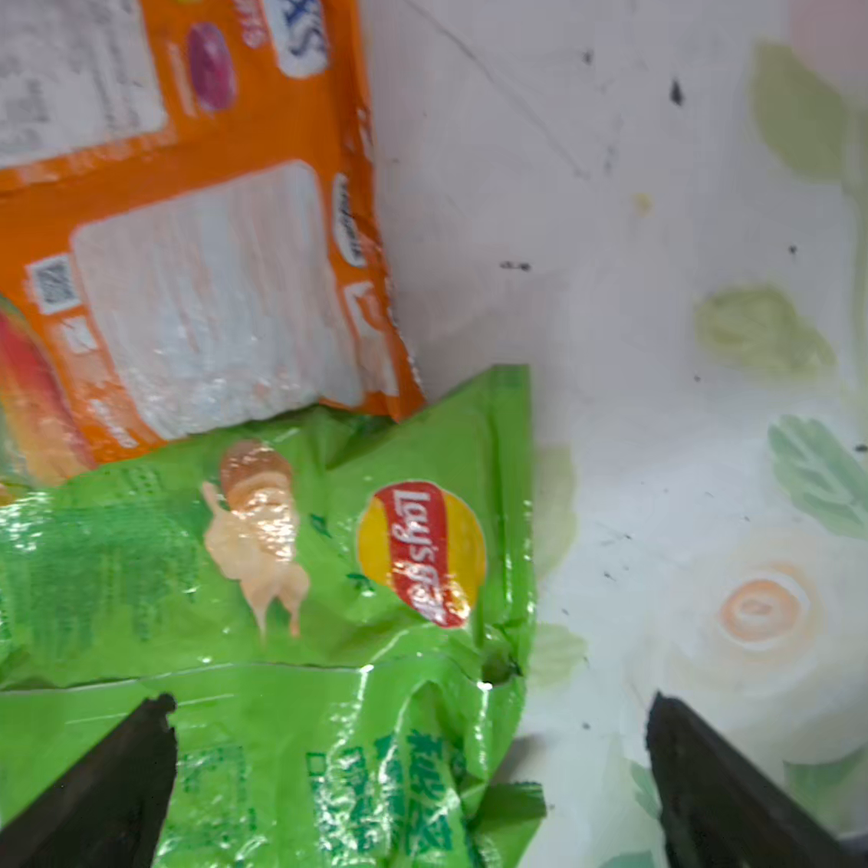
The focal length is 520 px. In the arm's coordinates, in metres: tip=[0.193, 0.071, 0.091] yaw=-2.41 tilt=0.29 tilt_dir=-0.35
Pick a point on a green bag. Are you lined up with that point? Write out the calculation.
Green bag: at (343, 719)
Going straight down, the gripper lands at: (427, 593)
Error right in the picture ≈ -0.027 m
Error up in the picture ≈ -0.045 m
Picture right, in the arm's axes = (cos(yaw), sin(yaw)) = (cos(-2.41), sin(-2.41)) = (-0.744, -0.668)
Picture up, in the arm's axes = (-sin(yaw), cos(yaw)) = (0.668, -0.744)
Move = error right · picture right + error up · picture up = -0.027 · (-0.744, -0.668) + (-0.045) · (0.668, -0.744) = (-0.010, 0.052) m
New position = tip + move = (0.193, 0.071) + (-0.010, 0.052) = (0.183, 0.123) m
Length of the move = √((-0.010)² + 0.052²) = 0.053 m
Lined up (within 0.02 m)? 0.053 ≥ 0.02, so no
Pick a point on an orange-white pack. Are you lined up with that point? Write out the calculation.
Orange-white pack: at (124, 131)
Going straight down, the gripper lands at: (427, 593)
Error right in the picture ≈ -0.075 m
Error up in the picture ≈ 0.110 m
Picture right, in the arm's axes = (cos(yaw), sin(yaw)) = (cos(-2.41), sin(-2.41)) = (-0.744, -0.668)
Picture up, in the arm's axes = (-sin(yaw), cos(yaw)) = (0.668, -0.744)
Move = error right · picture right + error up · picture up = -0.075 · (-0.744, -0.668) + 0.110 · (0.668, -0.744) = (0.129, -0.032) m
New position = tip + move = (0.193, 0.071) + (0.129, -0.032) = (0.322, 0.039) m
Length of the move = √(0.129² + (-0.032)²) = 0.133 m
Lined up (within 0.02 m)? 0.133 ≥ 0.02, so no
